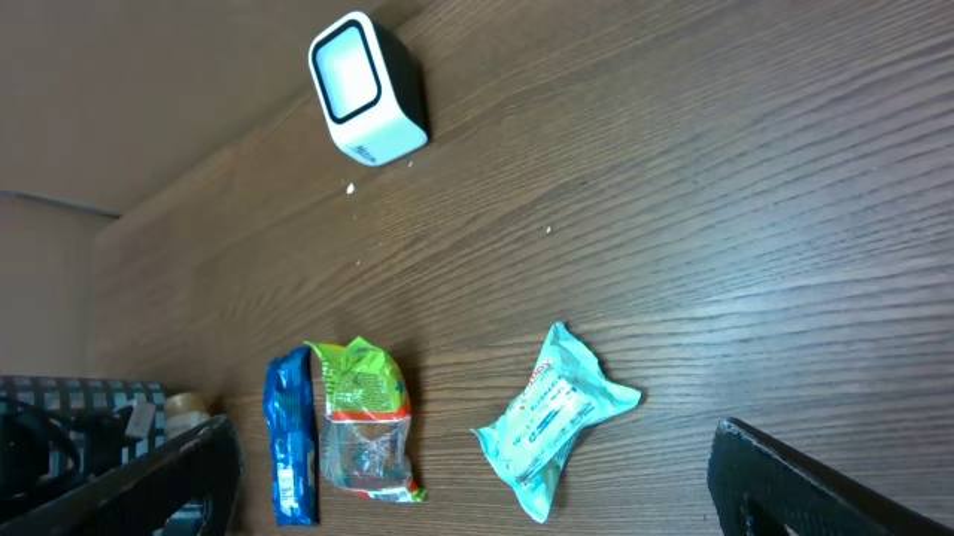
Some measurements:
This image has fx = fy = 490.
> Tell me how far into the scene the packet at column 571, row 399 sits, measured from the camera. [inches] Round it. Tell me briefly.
13 in or so.
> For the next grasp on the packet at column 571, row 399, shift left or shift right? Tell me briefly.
Confirmed: right.
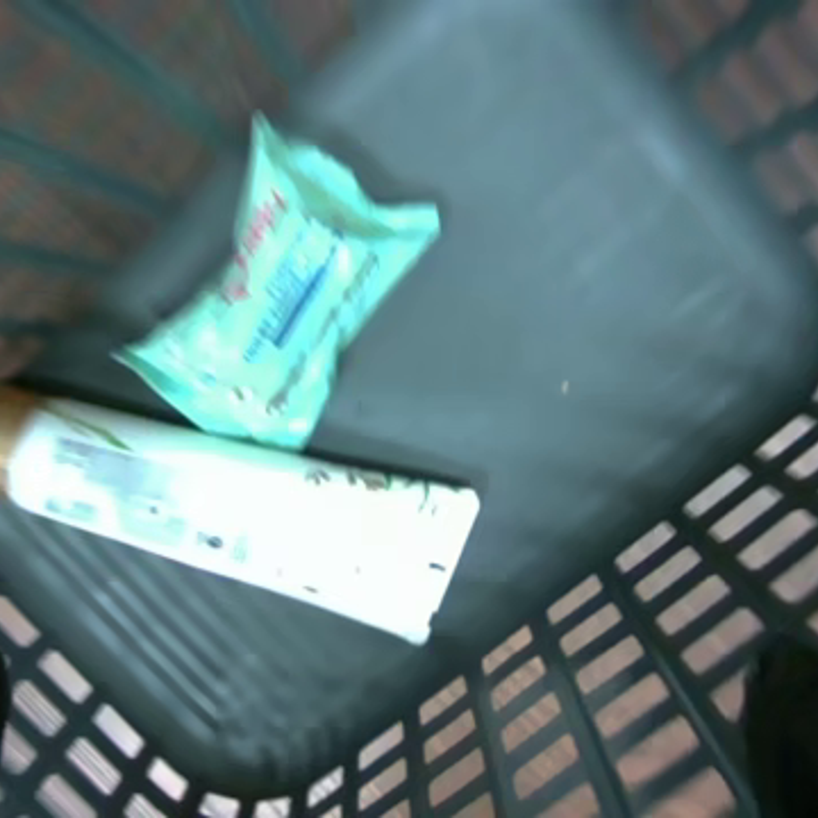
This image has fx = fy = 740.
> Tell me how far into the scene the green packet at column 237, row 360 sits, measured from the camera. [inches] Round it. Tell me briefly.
11 in or so.
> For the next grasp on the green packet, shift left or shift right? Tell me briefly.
Confirmed: left.
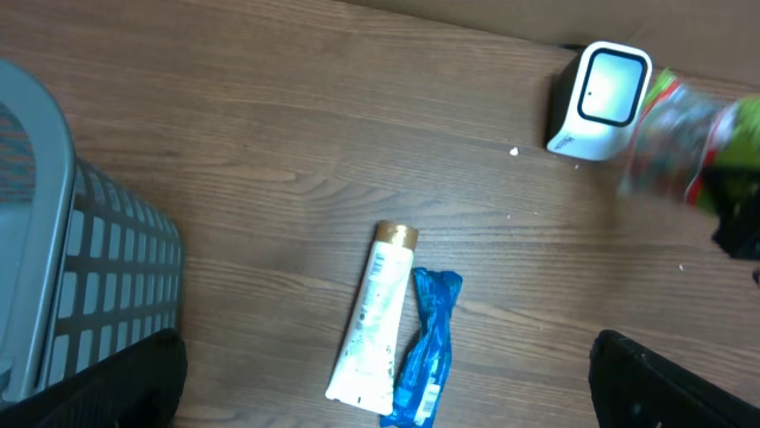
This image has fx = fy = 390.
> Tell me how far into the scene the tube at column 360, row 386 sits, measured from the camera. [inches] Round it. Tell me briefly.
17 in or so.
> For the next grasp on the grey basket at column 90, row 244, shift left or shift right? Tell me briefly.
Confirmed: left.
